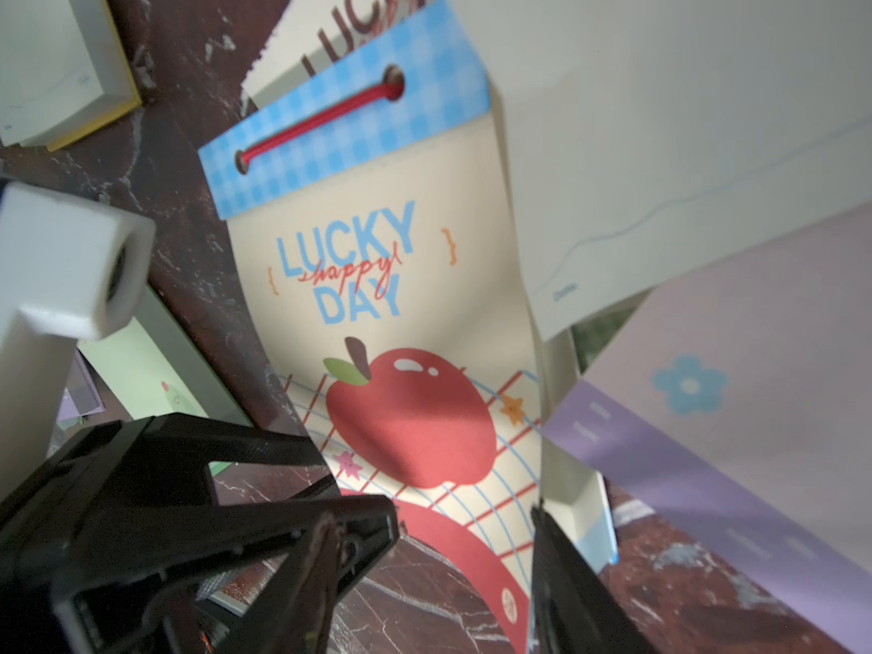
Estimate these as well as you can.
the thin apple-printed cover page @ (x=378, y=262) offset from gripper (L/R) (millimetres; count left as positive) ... 15
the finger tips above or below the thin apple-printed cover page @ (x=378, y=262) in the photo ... below
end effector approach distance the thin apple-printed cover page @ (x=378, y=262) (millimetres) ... 38
